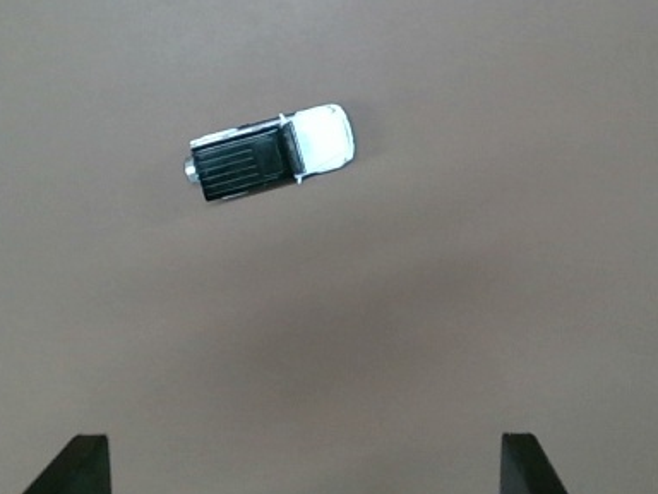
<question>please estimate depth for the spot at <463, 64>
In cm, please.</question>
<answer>52.9 cm</answer>
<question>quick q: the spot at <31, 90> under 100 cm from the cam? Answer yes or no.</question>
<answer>Yes</answer>
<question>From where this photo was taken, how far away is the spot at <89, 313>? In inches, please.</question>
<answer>22.6 in</answer>
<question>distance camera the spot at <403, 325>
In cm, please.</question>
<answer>58.2 cm</answer>
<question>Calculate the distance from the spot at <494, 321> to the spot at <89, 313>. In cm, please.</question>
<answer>34.7 cm</answer>
